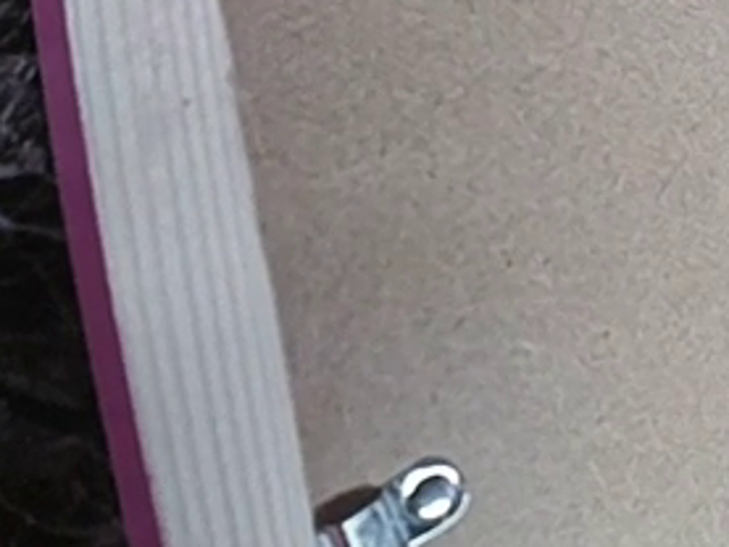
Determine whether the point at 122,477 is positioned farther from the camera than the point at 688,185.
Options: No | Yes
No
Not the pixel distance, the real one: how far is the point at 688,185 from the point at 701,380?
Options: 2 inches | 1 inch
1 inch
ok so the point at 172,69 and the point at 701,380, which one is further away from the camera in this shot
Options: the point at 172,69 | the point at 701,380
the point at 701,380
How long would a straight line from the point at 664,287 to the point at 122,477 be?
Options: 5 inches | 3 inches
3 inches
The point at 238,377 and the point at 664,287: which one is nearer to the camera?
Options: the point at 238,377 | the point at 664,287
the point at 238,377
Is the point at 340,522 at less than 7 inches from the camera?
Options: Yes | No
Yes
